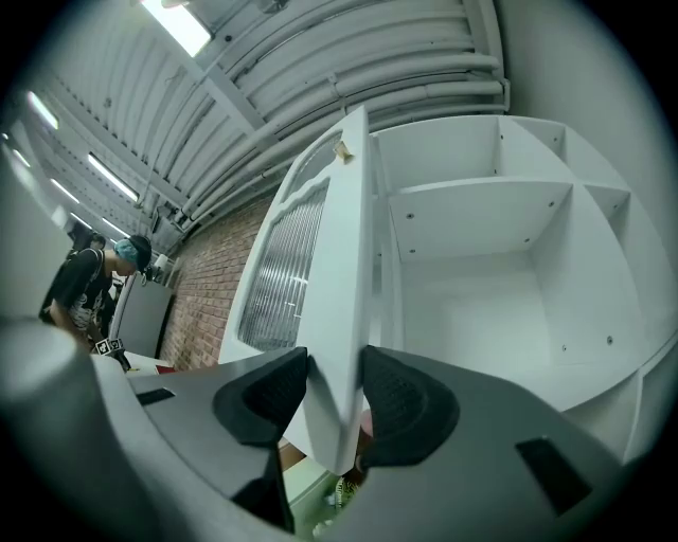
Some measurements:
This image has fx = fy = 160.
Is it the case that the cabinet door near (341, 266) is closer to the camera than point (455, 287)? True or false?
true
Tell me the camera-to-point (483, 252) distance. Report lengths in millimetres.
About 336 millimetres.
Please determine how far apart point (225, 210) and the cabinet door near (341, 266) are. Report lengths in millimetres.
It's about 2147 millimetres.
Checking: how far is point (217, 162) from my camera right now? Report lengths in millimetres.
The camera is 1414 millimetres from point (217, 162).
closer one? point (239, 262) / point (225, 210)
Point (239, 262) sits closer.
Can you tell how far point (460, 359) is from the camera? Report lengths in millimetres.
Its depth is about 282 millimetres.
